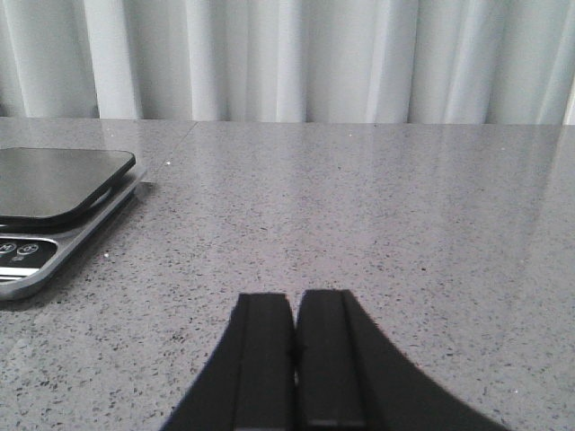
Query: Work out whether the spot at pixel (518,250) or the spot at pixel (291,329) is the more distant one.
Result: The spot at pixel (518,250).
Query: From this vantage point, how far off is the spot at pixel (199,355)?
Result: Around 9.1 inches.
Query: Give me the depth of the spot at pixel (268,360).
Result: Around 3.1 inches.
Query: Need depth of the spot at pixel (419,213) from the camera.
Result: Around 15.4 inches.
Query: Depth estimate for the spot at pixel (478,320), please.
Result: Around 10.2 inches.
